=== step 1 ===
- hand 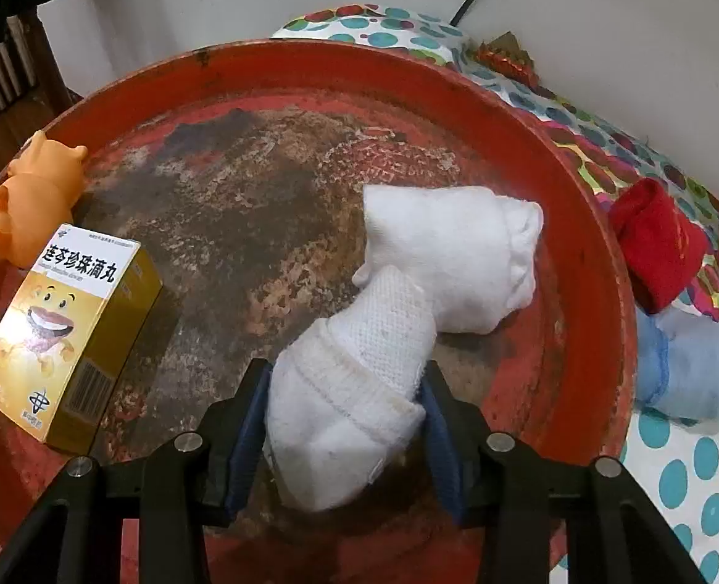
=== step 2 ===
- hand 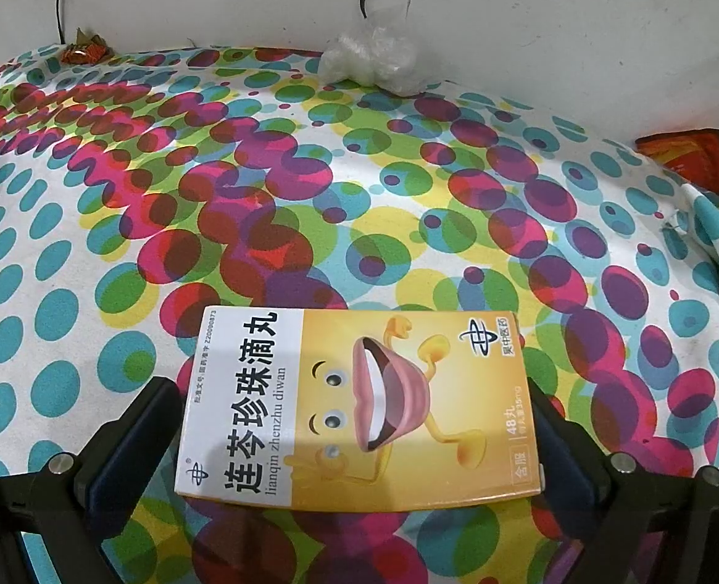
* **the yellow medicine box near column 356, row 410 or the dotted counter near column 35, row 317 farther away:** dotted counter
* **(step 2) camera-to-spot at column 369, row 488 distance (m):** 0.073
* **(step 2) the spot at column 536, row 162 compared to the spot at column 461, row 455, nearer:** spot at column 461, row 455
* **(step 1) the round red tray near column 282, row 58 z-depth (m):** 0.220
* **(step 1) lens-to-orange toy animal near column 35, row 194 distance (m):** 0.118
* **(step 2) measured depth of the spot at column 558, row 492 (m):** 0.071
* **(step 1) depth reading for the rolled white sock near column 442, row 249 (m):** 0.117
